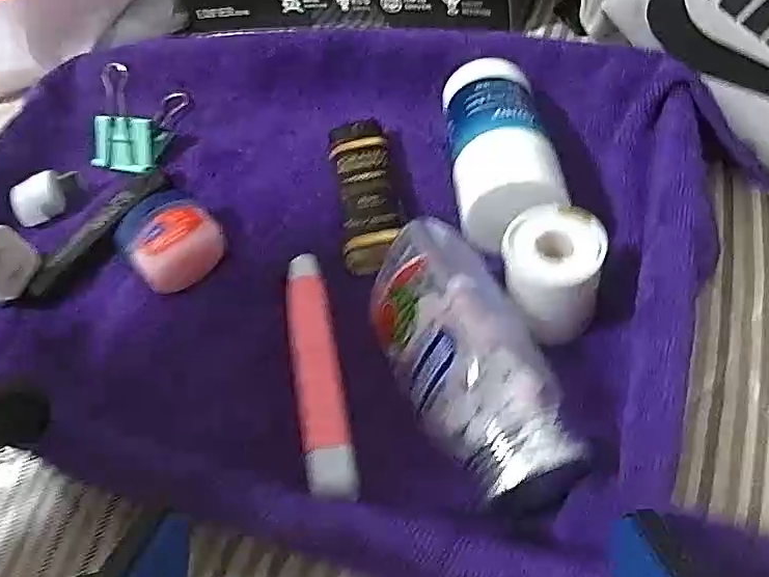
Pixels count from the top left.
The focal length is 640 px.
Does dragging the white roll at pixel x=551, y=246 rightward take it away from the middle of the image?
Yes.
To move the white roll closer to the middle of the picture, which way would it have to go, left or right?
Left.
